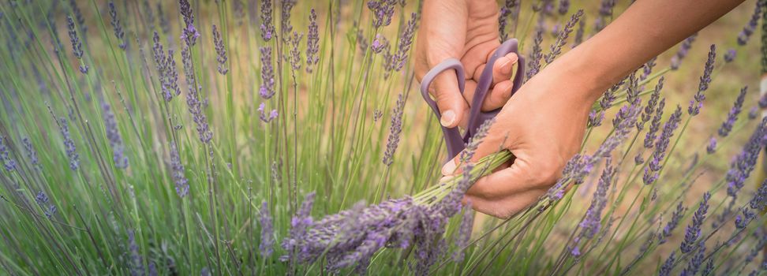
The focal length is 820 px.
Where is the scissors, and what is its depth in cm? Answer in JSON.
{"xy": [479, 94], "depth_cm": 61.7}
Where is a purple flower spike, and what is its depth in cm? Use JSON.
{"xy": [394, 131], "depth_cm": 58.7}
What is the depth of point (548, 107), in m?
0.551
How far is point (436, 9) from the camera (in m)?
0.653
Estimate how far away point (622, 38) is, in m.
0.544
